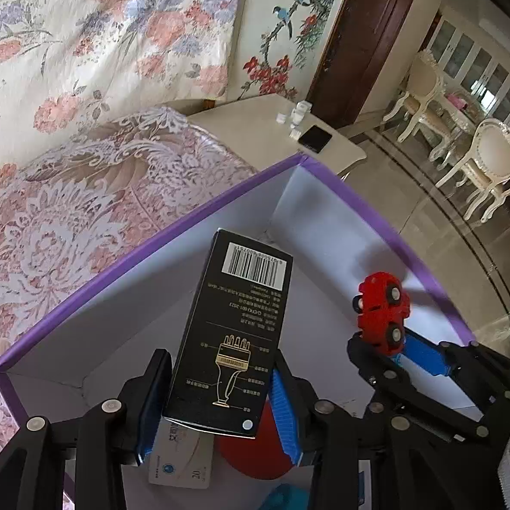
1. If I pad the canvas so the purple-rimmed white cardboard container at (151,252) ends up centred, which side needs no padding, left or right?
right
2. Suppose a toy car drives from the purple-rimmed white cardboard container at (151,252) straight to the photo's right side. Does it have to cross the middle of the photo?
yes
